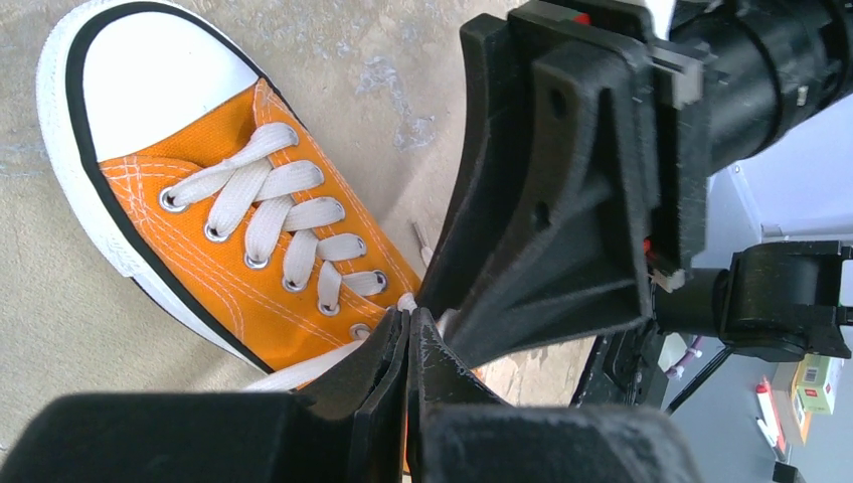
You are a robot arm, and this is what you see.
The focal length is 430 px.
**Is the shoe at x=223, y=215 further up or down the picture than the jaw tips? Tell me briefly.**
In the picture, the shoe at x=223, y=215 appears further up.

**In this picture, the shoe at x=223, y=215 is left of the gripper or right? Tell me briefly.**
Left, as far as I can tell.

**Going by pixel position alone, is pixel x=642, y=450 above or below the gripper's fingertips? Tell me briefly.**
Pixel x=642, y=450 appears below the gripper's fingertips in the frame.

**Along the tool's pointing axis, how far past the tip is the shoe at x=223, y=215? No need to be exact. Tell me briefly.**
28 millimetres or so.

